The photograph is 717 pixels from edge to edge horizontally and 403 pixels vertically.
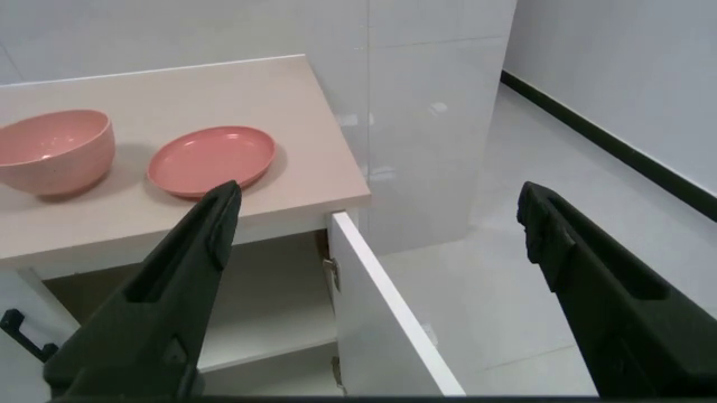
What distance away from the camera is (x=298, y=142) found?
0.537 metres

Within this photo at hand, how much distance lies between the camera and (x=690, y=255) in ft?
4.155

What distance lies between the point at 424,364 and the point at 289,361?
690 mm

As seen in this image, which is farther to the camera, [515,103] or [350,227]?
[515,103]

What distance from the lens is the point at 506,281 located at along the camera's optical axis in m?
1.223

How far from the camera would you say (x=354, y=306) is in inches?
18.57

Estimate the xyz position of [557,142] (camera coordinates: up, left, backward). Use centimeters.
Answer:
(29.3, -99.3, -175.0)

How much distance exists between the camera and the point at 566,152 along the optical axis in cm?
169.4

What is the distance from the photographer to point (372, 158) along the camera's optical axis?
117.2cm

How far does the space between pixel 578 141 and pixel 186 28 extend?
5.743ft

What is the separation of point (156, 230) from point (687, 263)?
162.8 cm

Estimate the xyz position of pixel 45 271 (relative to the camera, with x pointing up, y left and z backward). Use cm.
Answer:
(-7.8, 35.0, -41.1)

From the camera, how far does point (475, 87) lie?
1.081 meters

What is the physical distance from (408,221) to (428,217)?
0.268 feet

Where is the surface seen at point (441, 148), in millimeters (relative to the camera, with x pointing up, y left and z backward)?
(182, -295, -1214)

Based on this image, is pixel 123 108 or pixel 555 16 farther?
pixel 555 16

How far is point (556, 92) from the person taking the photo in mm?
1893

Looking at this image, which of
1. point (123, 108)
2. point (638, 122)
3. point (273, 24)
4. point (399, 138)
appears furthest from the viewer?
point (638, 122)

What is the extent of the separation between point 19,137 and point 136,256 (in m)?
0.248

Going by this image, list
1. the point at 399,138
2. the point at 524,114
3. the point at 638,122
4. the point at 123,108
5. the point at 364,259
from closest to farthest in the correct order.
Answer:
the point at 364,259 → the point at 123,108 → the point at 399,138 → the point at 638,122 → the point at 524,114

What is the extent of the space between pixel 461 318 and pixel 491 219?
46.3 centimetres

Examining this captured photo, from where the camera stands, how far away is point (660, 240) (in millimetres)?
1318
